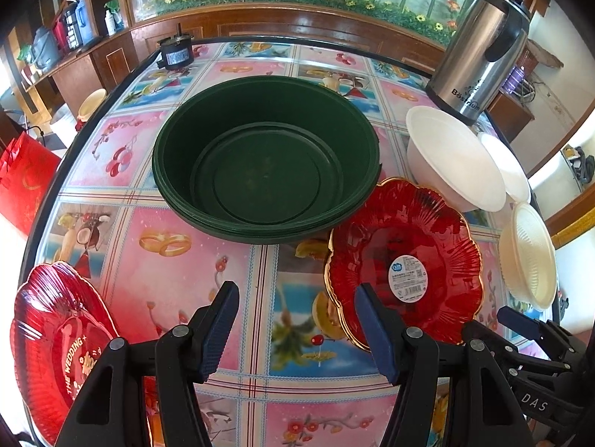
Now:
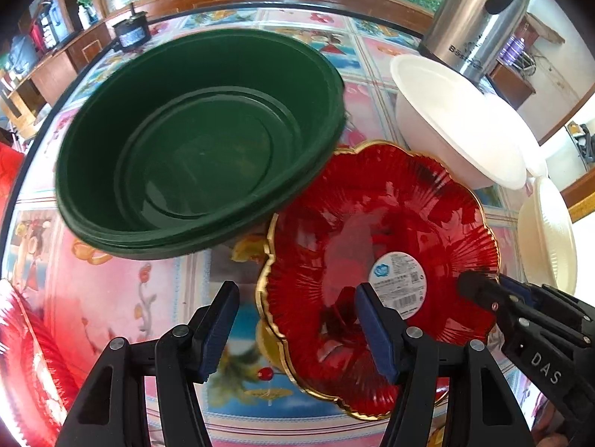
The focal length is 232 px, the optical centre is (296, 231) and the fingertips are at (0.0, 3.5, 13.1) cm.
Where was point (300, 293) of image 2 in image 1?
[348, 279]
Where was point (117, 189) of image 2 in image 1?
[193, 193]
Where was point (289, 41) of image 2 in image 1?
[336, 96]
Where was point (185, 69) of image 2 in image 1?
[249, 104]
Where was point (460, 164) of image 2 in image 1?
[452, 194]
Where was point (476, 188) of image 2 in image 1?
[465, 211]
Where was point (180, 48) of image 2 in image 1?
[247, 86]
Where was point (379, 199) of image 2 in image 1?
[396, 217]
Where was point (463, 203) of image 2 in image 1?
[454, 222]
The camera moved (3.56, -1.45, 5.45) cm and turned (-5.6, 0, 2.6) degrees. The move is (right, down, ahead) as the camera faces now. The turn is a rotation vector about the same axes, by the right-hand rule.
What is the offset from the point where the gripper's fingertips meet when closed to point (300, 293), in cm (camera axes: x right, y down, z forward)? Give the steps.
Same point in image 1: (348, 279)
Lens distortion: small
Corrected for the turn = (348, 279) rotated by (5.6, 0, -2.6) degrees = (349, 253)
Disparity in x = 349 − 300 = 49 px
Pixels from centre = 349 − 296 = 53 px
Depth = (focal length × move right − pixels from centre × move ahead) ÷ disparity = (232 × 3.56 − 53 × 5.45) ÷ 49 = (825.92 − 288.85) ÷ 49 = 537.07 ÷ 49 = 11.0 cm
Right of the camera = (x − centre x) × depth ÷ focal length = (300 − 296) × 11.0 ÷ 232 = 0.2 cm
Down from the camera = (y − centre y) × depth ÷ focal length = (293 − 231) × 11.0 ÷ 232 = 2.9 cm
From the fingertips = (right, down, depth) − fingertips = (0.2, 2.9, 11.0) − (0.0, 3.5, 13.1) = (0.2, -0.6, -2.1) cm
Between the fingers? maybe
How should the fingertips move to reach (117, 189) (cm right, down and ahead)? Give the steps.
Same point in image 1: (193, 193)
Lens distortion: too large to triangulate
Estimated depth ≈ 12.3 cm
Right of the camera ≈ -12.4 cm
Down from the camera ≈ -2.9 cm
From the fingertips = (right, down, depth) − fingertips = (-12.4, -2.9, 12.3) − (0.0, 3.5, 13.1) = (-12.4, -6.4, -0.8) cm
Between the fingers? no
